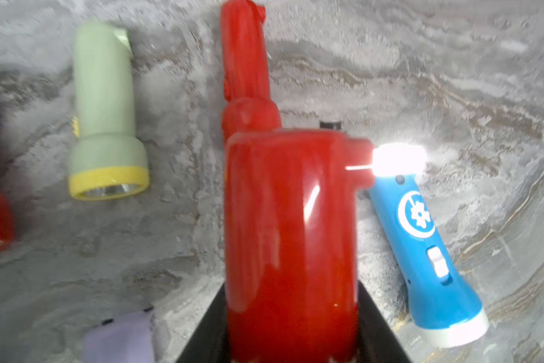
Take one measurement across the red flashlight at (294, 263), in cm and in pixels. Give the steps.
Real size ≈ 3.4 cm
Edges: (225, 263), (356, 263)
Size in the image = 356 − 225 = 131 px
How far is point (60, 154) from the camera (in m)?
0.201
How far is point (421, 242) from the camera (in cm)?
18.8
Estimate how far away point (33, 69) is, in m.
0.212
